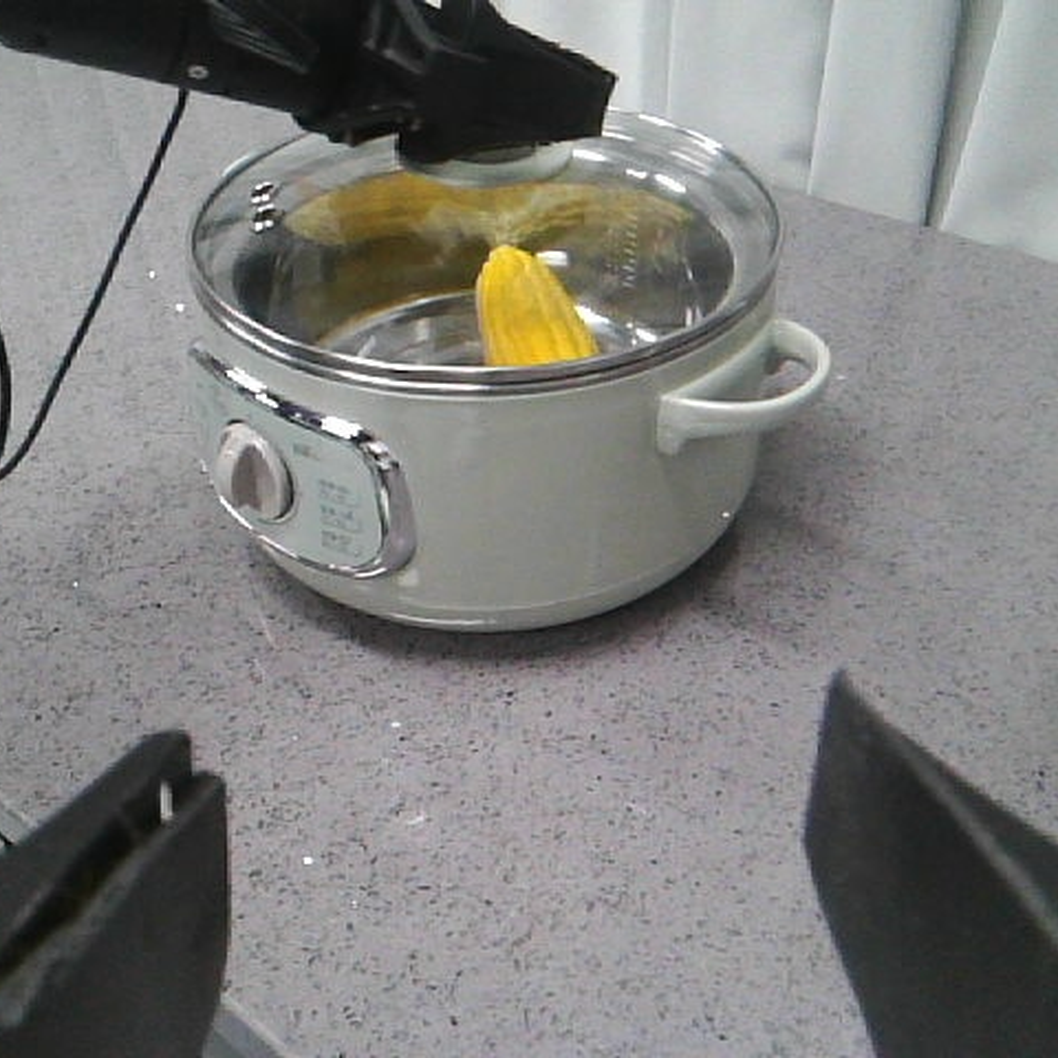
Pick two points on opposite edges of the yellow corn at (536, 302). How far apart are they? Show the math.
True size ≈ 4.3 cm
Edge pixels: (479, 311), (572, 298)
Size in the image = √((572 − 479)² + (311 − 298)²) = 94 px
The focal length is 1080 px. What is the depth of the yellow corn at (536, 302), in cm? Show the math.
Distance from the camera = focal length × true size ÷ size in the image = 1080 × 4.3 ÷ 94 = 49.4 cm
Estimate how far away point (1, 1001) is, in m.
0.070
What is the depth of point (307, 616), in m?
0.466
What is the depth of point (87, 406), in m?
0.589
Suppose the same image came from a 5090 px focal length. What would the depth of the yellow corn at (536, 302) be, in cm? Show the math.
Distance from the camera = focal length × true size ÷ size in the image = 5090 × 4.3 ÷ 94 = 232.8 cm
